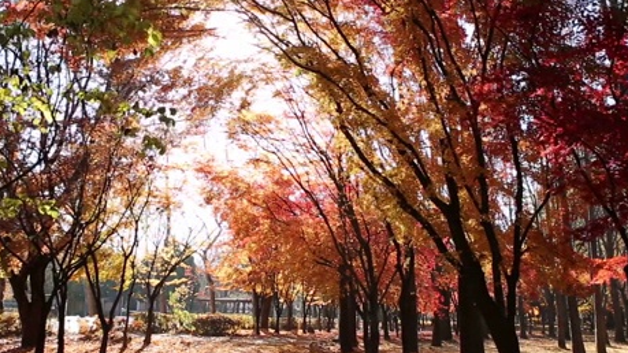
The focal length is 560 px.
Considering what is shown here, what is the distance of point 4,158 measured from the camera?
30.0 ft

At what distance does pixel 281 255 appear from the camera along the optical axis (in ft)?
60.8

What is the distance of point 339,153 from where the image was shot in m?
13.4

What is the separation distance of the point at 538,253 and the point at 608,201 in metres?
2.39

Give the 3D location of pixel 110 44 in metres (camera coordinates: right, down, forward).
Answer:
(-2.40, -1.55, 6.50)

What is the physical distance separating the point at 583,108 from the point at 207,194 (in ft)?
39.2

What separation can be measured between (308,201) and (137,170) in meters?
5.34

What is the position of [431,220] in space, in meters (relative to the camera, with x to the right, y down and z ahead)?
(2.14, 0.81, 10.25)

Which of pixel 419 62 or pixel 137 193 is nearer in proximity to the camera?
pixel 419 62

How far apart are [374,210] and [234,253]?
14.5m

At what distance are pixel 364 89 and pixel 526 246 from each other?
4.79 metres

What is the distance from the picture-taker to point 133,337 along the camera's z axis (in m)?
23.5

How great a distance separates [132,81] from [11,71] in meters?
6.30

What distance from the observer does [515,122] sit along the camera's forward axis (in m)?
8.05

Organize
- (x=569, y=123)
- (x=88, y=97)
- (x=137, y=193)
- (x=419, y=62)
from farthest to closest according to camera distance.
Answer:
1. (x=137, y=193)
2. (x=419, y=62)
3. (x=569, y=123)
4. (x=88, y=97)

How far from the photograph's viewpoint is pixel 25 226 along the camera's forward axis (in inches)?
438

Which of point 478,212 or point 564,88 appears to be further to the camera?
point 478,212

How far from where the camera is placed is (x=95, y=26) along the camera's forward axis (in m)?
3.79

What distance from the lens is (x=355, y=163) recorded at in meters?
10.3

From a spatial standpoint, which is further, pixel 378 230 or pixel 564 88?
pixel 378 230

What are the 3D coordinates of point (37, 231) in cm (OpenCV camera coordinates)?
(-580, 116, 1164)

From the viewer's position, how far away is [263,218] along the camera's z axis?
1686 centimetres

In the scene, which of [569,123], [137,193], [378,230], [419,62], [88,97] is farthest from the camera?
[378,230]
